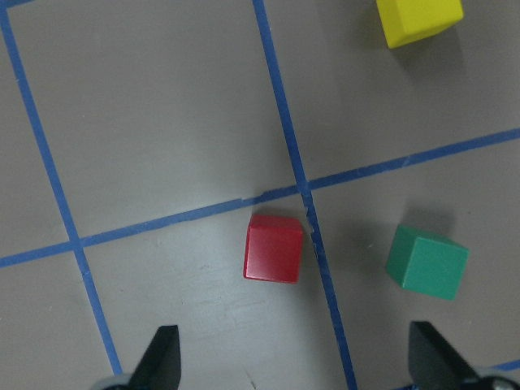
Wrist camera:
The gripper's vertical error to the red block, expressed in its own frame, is 5mm up.
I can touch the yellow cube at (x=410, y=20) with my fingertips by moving 108mm to the right, 184mm up and 164mm forward.
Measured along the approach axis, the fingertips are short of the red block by 162mm.
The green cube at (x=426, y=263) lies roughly 215mm from the fingertips.
